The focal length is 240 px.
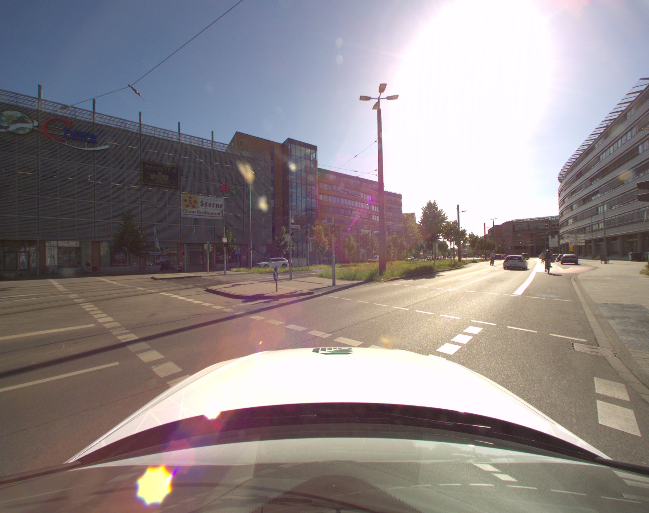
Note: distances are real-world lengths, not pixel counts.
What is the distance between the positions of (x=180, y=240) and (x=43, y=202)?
646 inches

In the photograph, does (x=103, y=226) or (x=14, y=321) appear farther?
(x=103, y=226)

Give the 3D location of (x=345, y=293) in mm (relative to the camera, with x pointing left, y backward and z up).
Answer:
(-660, -10016, -1547)

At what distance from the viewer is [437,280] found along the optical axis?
564 inches

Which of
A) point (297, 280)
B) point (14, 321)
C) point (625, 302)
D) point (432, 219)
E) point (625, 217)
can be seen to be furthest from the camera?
point (625, 217)

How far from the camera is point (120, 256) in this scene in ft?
123

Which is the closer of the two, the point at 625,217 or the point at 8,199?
the point at 8,199

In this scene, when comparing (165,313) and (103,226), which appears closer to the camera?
(165,313)

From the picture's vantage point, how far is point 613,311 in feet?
20.6

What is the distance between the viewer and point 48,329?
5213 mm

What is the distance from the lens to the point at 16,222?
3127 centimetres

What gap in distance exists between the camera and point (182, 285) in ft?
45.4

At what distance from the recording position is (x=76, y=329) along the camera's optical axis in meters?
5.18

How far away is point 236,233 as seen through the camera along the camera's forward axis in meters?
47.2

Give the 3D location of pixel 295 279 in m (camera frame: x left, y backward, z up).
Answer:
(2.08, -15.14, -1.53)

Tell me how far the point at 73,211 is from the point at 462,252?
60415 mm

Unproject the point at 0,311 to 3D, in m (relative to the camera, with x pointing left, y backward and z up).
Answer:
(9.72, -7.19, -1.65)

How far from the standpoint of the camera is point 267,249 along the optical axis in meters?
56.5

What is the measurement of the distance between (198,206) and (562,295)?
4776cm

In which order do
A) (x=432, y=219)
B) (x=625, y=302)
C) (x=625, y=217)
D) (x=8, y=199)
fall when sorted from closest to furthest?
(x=625, y=302) → (x=432, y=219) → (x=8, y=199) → (x=625, y=217)

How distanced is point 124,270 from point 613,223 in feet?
272

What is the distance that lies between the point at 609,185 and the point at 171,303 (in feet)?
224

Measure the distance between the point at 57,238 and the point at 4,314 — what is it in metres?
39.2
